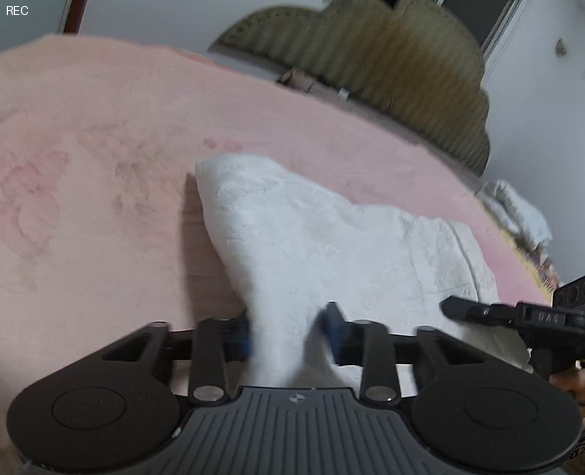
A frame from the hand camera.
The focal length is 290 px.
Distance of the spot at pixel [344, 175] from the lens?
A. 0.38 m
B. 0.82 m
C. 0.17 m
A
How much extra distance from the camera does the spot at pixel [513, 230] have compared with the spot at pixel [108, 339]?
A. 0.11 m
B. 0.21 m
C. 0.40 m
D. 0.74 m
D
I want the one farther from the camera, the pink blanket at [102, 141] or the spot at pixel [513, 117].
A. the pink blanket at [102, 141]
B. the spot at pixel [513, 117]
B
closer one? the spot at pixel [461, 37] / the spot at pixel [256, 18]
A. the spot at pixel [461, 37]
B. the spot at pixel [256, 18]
B
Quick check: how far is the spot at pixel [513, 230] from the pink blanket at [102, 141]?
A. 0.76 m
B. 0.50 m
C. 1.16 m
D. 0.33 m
C
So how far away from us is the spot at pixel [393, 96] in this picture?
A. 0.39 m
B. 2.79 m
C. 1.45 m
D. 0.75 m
C
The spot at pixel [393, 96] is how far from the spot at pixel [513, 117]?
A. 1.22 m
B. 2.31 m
A
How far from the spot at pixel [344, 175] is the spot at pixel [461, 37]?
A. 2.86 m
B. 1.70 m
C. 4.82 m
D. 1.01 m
B
